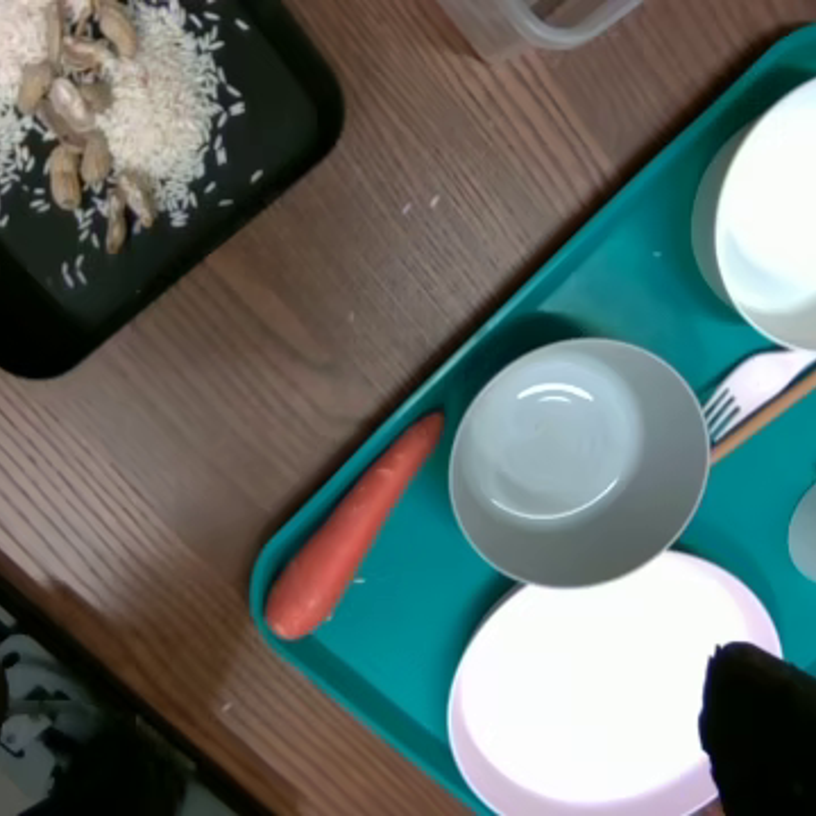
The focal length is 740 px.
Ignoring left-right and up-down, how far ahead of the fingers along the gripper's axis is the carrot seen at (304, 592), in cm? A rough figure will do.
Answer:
Looks like 21cm.
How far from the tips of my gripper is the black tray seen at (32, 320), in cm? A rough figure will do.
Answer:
My estimate: 30cm.
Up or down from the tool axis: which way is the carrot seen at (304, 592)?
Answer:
Move the gripper down.
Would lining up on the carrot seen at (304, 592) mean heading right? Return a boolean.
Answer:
false
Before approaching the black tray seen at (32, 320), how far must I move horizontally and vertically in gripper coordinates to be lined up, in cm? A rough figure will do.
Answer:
It's 15cm to the left and 4cm down.
